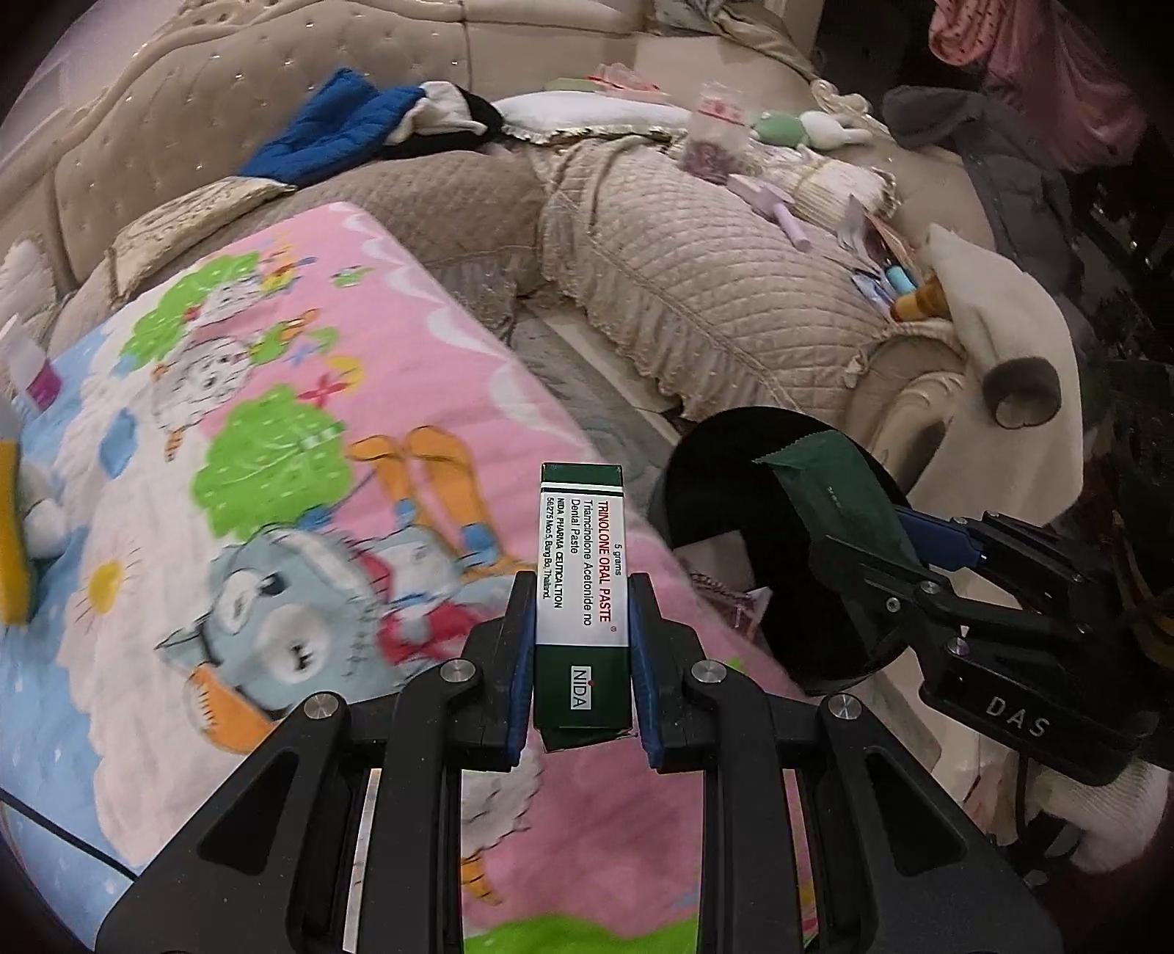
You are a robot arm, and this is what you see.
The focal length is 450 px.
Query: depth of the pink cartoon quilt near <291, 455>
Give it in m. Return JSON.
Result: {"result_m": 0.190}
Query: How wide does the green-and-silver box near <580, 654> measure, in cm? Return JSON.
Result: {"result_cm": 2.1}
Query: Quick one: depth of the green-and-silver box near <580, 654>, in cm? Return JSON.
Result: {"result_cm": 10.0}
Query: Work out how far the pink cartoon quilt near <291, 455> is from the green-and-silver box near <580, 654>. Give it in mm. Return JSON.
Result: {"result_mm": 177}
